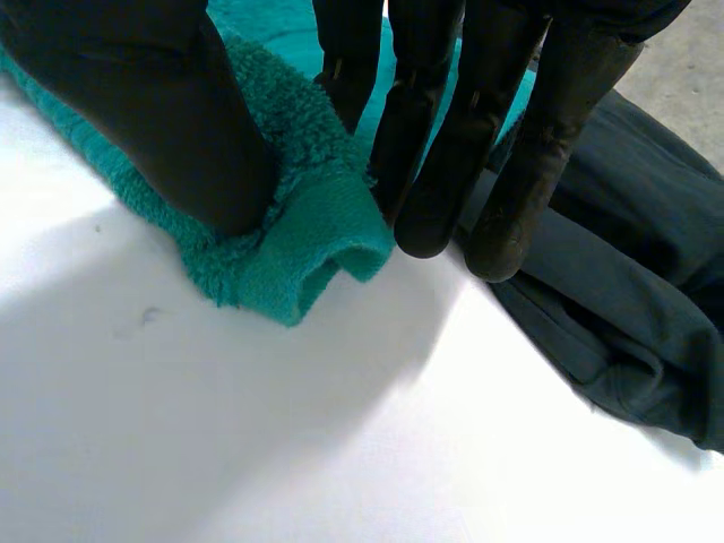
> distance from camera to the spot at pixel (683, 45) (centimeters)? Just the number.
48.8
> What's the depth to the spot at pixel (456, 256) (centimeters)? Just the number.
20.1
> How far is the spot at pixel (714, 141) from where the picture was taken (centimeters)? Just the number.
50.9
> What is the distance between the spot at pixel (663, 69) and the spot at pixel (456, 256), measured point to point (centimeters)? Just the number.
48.4
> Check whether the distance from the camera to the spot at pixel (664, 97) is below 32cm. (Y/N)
N
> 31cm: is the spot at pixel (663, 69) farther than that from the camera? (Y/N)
Y
